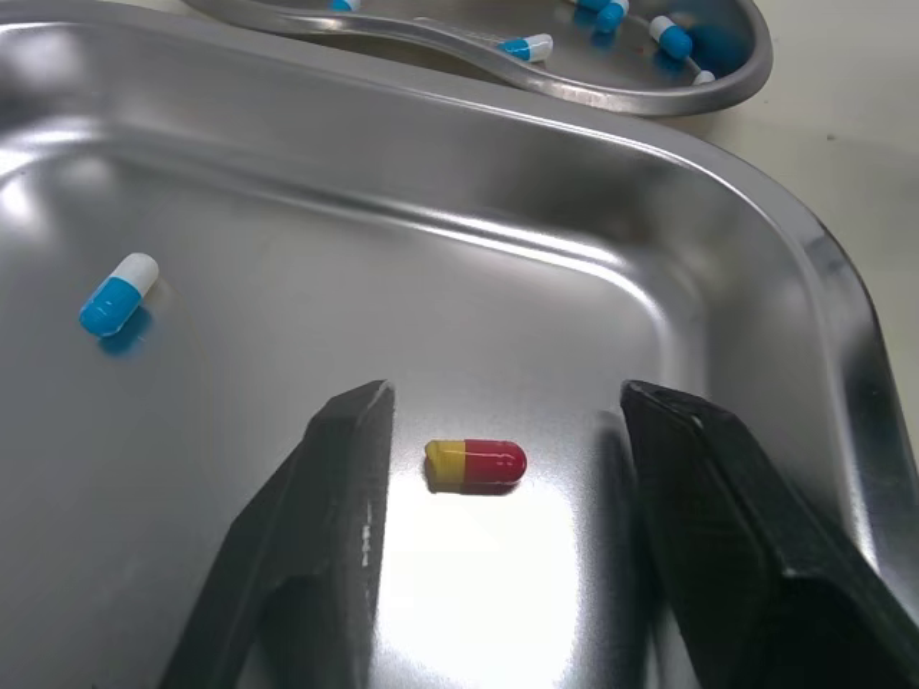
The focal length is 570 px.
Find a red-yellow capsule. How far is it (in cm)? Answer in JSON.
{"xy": [474, 462], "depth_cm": 9.7}
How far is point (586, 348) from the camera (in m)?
0.118
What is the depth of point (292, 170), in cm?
13.7
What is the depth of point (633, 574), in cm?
9.3
